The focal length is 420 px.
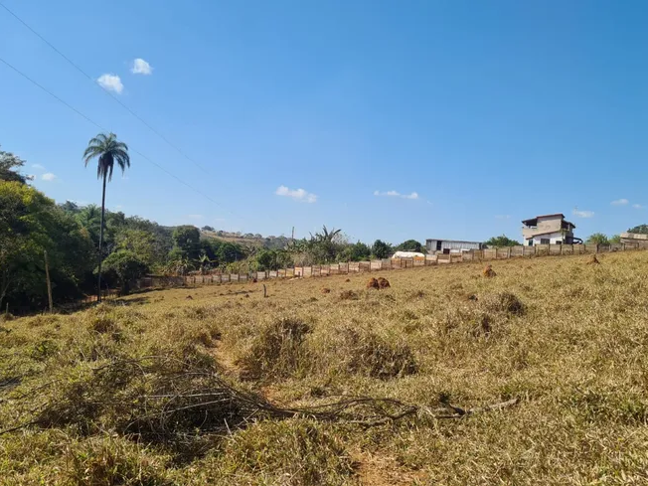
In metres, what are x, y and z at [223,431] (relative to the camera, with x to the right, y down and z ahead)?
(-1.03, 1.94, 4.27)

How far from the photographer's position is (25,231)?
89.5 ft

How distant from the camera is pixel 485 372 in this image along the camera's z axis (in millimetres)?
5576

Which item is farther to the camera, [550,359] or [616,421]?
[550,359]

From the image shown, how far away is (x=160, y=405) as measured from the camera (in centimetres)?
430

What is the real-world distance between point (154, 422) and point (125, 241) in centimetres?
5085

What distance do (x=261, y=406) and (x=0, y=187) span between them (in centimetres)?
3195

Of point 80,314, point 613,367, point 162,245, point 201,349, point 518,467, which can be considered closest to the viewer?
point 518,467

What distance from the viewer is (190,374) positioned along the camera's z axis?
4.80m

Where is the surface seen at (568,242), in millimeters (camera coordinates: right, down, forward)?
(26439, -78, 44709)

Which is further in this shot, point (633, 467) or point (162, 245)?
point (162, 245)

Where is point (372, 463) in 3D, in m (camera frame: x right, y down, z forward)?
(0.43, 1.97, 3.71)

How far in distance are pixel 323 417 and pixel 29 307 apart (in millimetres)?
36105

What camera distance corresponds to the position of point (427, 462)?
3.50m

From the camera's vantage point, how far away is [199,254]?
69.8m

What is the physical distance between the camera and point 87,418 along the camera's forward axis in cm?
407

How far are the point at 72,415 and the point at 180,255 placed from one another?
193 feet

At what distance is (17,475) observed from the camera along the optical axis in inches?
127

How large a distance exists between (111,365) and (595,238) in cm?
4313

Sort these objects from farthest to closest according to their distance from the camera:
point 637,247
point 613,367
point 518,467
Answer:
point 637,247 → point 613,367 → point 518,467

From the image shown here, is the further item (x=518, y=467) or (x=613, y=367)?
(x=613, y=367)

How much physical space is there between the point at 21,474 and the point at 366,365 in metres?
4.32

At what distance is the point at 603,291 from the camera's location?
923cm
